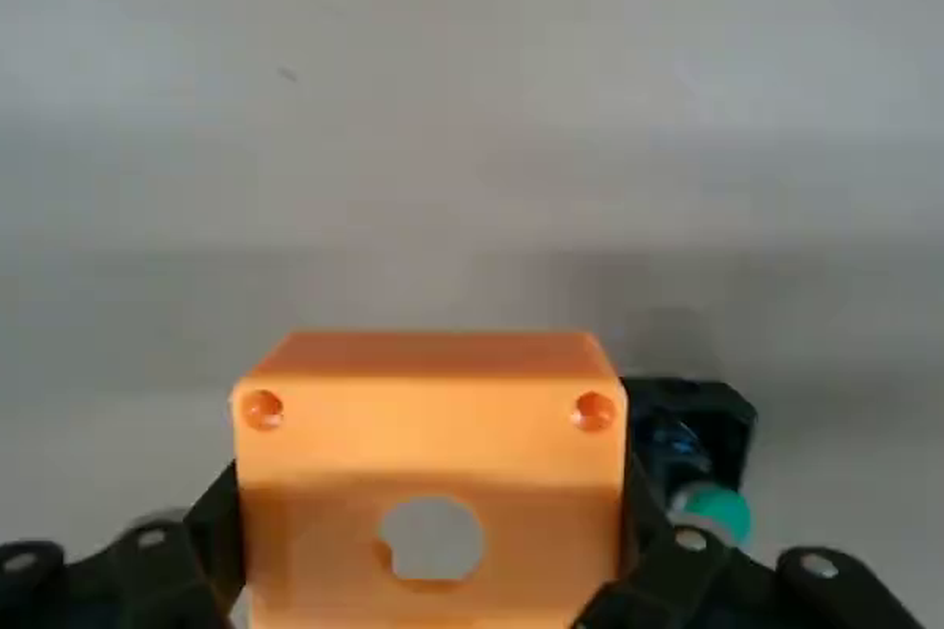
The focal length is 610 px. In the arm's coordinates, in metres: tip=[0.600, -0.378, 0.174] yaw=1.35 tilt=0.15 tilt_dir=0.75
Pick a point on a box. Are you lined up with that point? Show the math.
Box: pixel (429, 472)
Spot straight below the gripper: (425, 286)
Error right in the image ≈ -0.004 m
Error up in the image ≈ 0.018 m (as if seen from straight overhead; perspective puts the point's pixel below the landing spot)
Image right, in the arm's axes = (cos(yaw), sin(yaw)) = (cos(1.35), sin(1.35)) = (0.219, 0.976)
Image up, in the arm's axes = (-sin(yaw), cos(yaw)) = (-0.976, 0.219)
Move = error right × image right + error up × image up = -0.004 × (0.219, 0.976) + 0.018 × (-0.976, 0.219) = (-0.018, 0.000) m
New position = tip + move = (0.600, -0.378) + (-0.018, 0.000) = (0.582, -0.378) m
Distance to move = √((-0.018)² + 0.000²) = 0.018 m
Lined up (within 0.02 m)? 0.018 < 0.02, so yes
